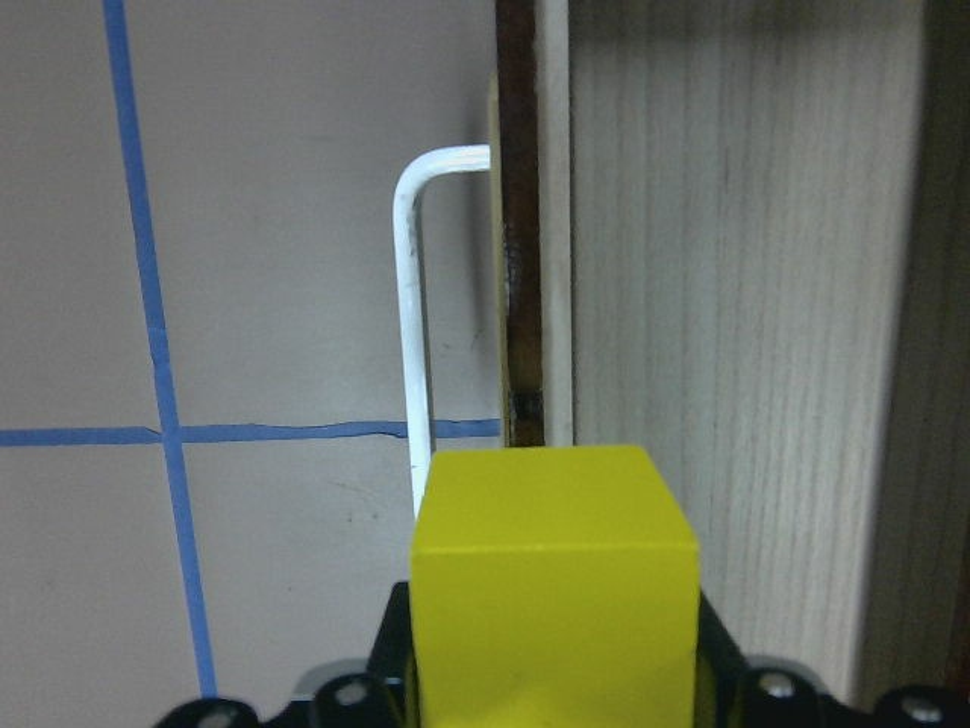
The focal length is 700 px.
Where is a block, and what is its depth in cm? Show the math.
Pixel: (556, 569)
Edge pixels: (411, 586), (697, 586)
Apparent span = 697 − 411 = 286 px
True span ≈ 5.1 cm
Distance from the camera = focal length × true span ÷ apparent span = 700 × 5.1 ÷ 286 = 12.5 cm
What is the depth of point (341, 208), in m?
0.363
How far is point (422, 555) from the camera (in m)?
0.126
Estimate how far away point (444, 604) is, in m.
0.128
